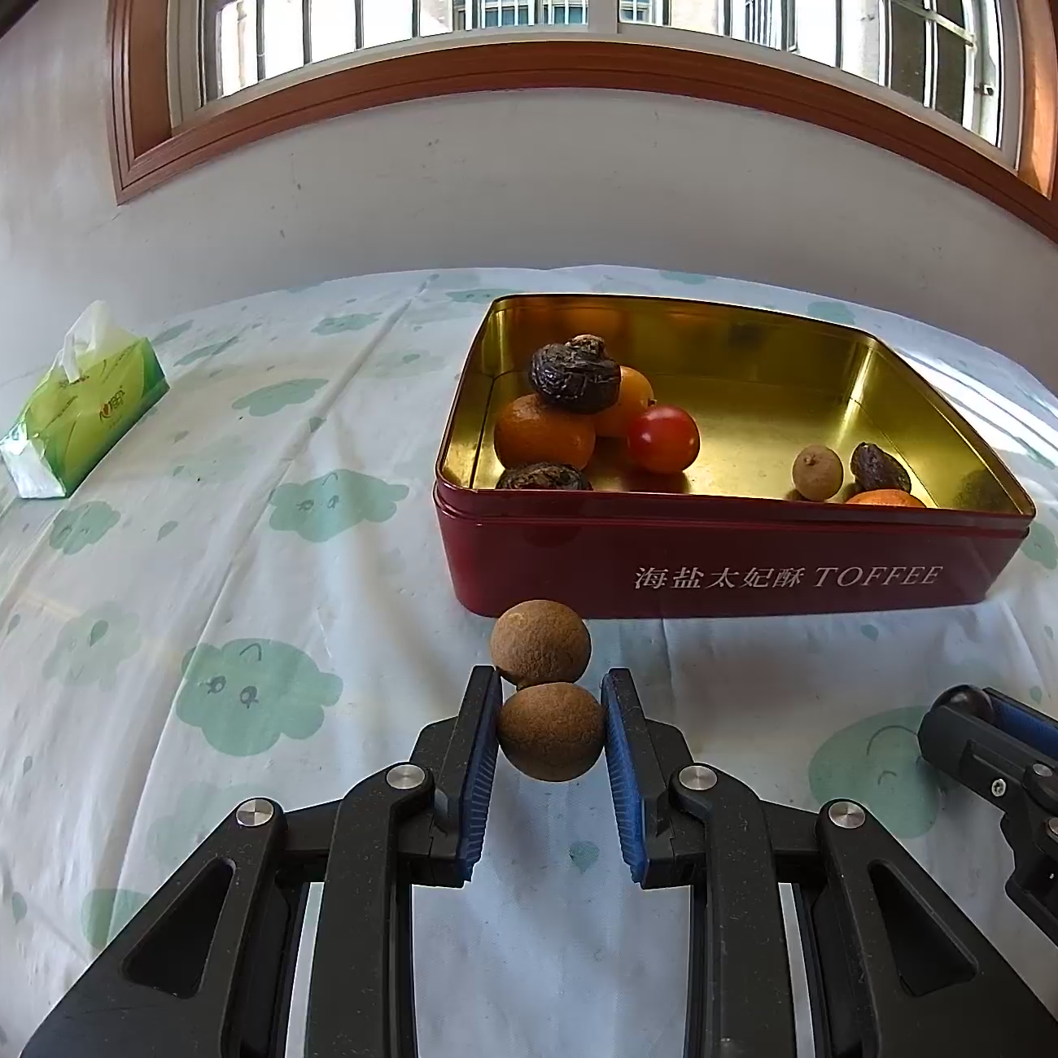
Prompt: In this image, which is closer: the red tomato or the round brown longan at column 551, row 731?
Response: the round brown longan

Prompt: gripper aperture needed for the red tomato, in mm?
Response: 31 mm

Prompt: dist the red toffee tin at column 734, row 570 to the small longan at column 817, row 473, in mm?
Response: 84 mm

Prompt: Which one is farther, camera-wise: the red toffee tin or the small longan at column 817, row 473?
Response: the small longan

